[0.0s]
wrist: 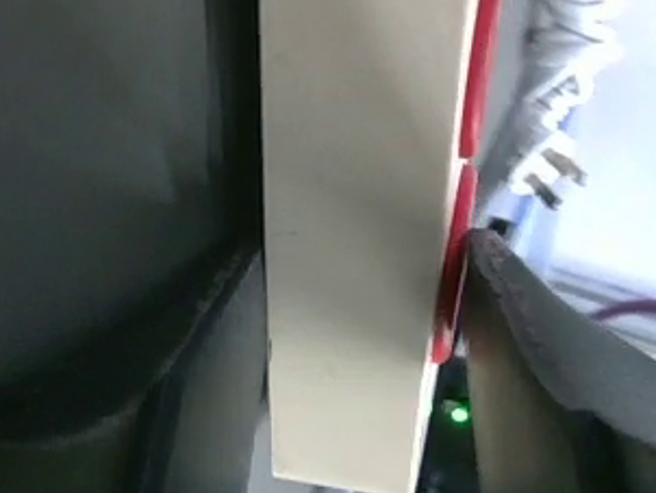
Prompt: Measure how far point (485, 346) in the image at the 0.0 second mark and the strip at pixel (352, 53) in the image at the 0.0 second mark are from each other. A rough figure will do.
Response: 4 centimeters.

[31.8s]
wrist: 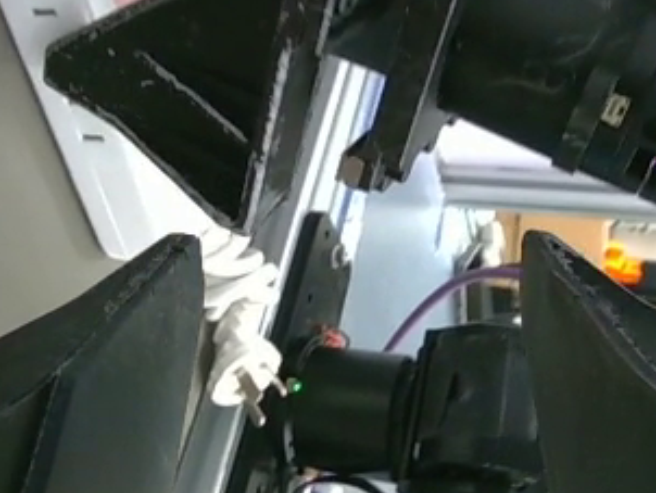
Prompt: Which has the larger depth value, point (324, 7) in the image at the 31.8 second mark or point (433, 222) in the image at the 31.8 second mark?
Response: Point (433, 222) in the image at the 31.8 second mark.

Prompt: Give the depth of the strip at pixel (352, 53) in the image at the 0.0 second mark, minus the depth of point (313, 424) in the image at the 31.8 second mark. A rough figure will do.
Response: -31 centimeters.

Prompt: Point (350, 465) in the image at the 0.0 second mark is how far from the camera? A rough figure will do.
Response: 17 centimeters.

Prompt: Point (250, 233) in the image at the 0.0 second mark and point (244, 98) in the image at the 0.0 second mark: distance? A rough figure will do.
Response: 3 centimeters.

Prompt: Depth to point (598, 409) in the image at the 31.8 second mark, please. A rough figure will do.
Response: 10 centimeters.

